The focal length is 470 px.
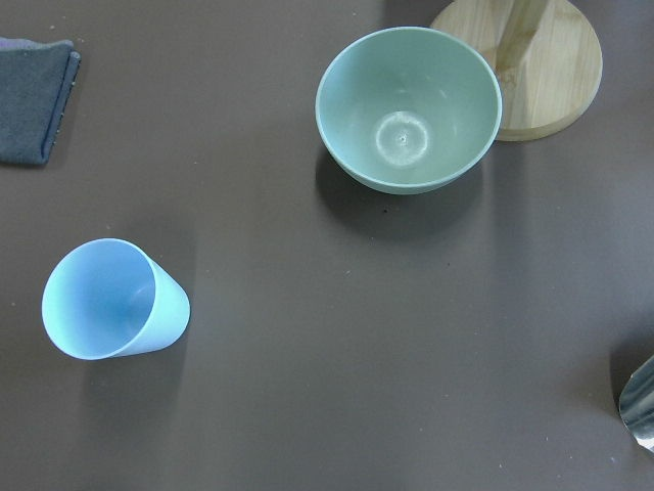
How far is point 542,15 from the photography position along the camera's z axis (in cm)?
34.0

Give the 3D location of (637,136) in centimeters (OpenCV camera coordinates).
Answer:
(24.9, -8.7, 38.0)

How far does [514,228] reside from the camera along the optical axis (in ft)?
1.208

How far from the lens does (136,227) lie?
1.308 ft

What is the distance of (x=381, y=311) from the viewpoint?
360mm

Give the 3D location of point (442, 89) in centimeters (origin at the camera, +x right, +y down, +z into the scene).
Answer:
(9.2, -12.4, 37.9)

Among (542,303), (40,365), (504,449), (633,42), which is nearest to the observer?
(504,449)

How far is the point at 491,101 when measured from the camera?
34.3 cm

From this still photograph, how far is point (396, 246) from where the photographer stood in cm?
37.3

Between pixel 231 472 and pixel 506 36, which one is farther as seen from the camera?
pixel 506 36

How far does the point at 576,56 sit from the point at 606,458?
0.310 meters

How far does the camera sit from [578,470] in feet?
1.042

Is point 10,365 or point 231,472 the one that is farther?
point 10,365

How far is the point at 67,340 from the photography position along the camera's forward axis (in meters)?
0.303

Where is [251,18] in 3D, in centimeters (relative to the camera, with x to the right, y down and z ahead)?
(-7.2, -21.3, 44.8)

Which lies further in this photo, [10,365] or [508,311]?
[10,365]

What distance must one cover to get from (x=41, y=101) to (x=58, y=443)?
0.296 metres

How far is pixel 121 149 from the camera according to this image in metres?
0.421

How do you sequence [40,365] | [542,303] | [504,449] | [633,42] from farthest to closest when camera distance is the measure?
[633,42], [40,365], [542,303], [504,449]

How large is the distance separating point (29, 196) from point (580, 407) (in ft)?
1.559

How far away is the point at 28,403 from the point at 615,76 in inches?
21.45

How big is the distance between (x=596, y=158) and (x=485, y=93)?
0.366ft

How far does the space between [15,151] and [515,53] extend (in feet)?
1.425
